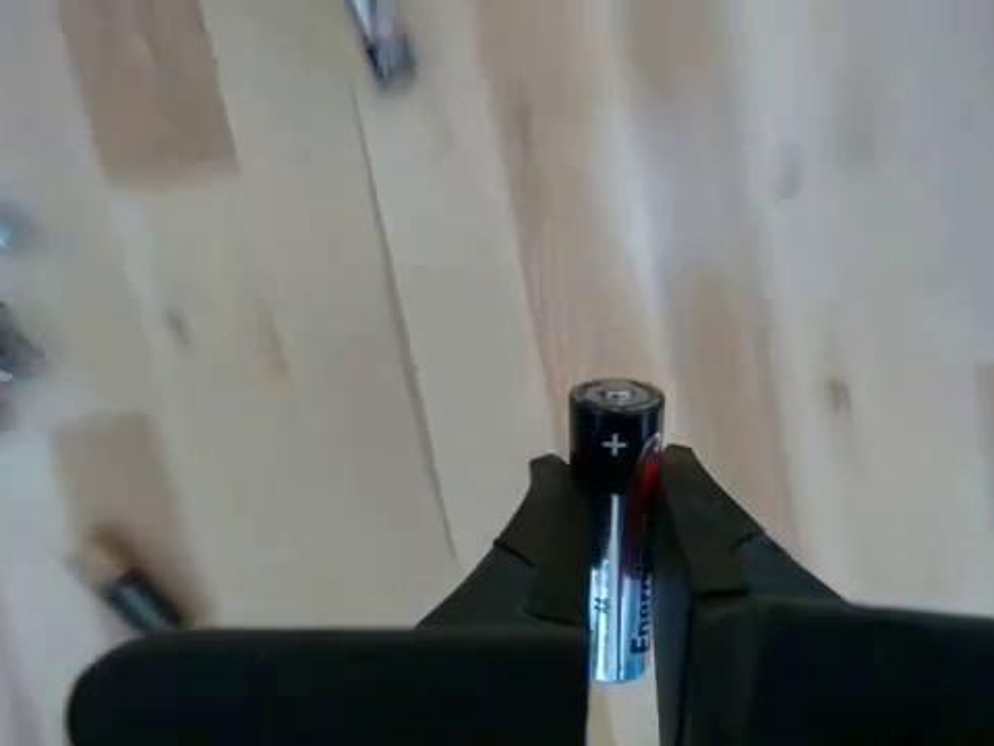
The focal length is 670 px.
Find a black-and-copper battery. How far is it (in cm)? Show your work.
Pixel: (618, 405)
Endpoints: (617, 380), (617, 680)
Size in pixels = 680 - 380 = 300 px
Actual size ≈ 4.2 cm
Depth = focal length * actual size / size in pixels = 670 * 4.2 / 300 = 9.4 cm
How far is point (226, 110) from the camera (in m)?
0.22
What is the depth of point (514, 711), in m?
0.04
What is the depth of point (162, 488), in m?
0.24
